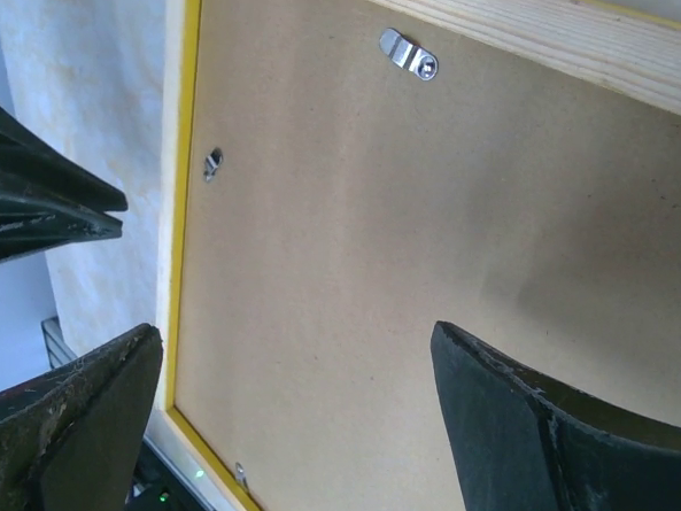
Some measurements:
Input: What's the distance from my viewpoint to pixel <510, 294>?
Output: 162 millimeters
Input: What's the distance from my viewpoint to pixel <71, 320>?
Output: 523 millimeters
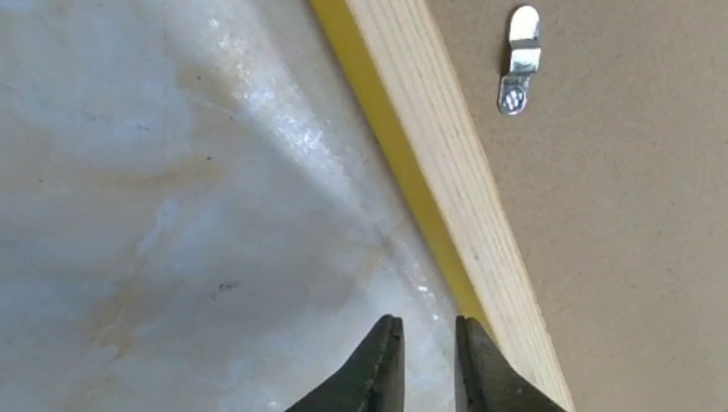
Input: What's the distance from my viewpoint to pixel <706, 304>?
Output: 217 millimeters
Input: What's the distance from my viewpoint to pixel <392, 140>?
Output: 139 millimeters
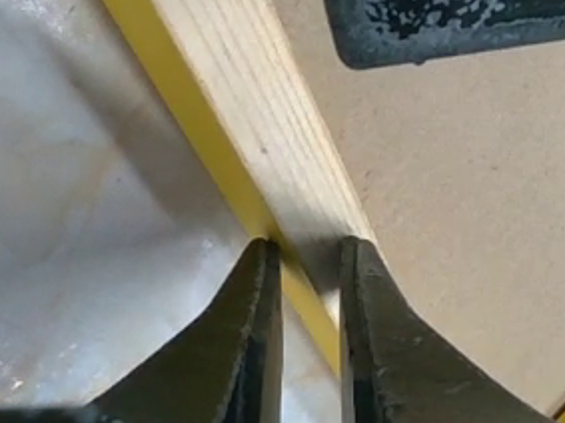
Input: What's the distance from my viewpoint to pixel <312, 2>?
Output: 136 millimeters
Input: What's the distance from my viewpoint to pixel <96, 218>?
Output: 139 millimeters
